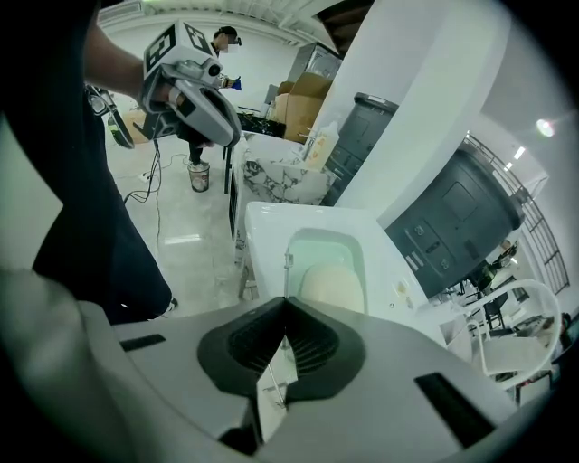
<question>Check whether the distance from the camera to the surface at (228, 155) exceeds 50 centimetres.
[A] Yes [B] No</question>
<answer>A</answer>
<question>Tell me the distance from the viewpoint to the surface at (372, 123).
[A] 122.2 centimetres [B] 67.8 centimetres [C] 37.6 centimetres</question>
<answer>B</answer>
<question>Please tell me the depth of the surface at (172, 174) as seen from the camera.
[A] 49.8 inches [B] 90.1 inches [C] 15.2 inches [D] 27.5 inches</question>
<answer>A</answer>
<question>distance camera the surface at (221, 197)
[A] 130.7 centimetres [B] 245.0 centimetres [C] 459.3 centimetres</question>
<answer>A</answer>
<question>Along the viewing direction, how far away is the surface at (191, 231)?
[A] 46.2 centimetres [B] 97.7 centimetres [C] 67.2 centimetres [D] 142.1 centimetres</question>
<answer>B</answer>
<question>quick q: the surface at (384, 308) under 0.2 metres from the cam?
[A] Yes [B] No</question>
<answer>B</answer>
